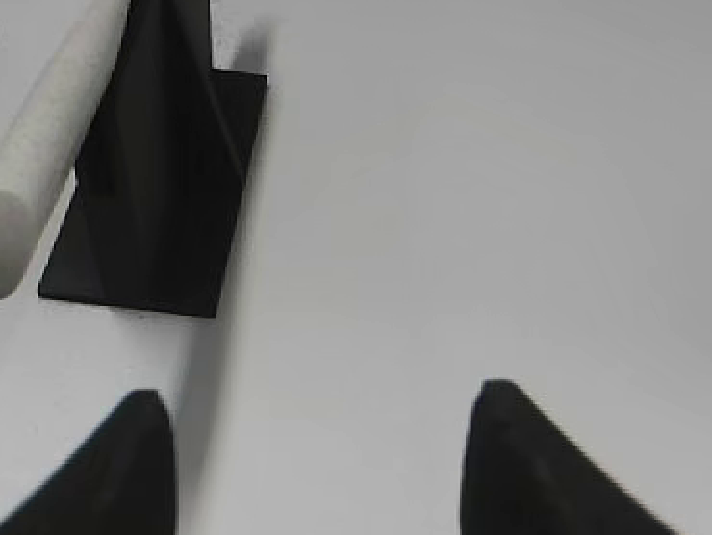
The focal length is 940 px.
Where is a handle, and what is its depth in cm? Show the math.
Position in the image: (25, 178)
Edge pixels: (16, 118), (77, 145)
Apparent span = sqrt((77 - 16)**2 + (145 - 118)**2) = 67 px
Physical span ~ 1.9 cm
Distance from the camera = focal length * physical span / apparent span = 940 * 1.9 / 67 = 26.7 cm
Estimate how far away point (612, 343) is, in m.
0.421
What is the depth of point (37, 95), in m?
0.288
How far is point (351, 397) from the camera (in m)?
0.397
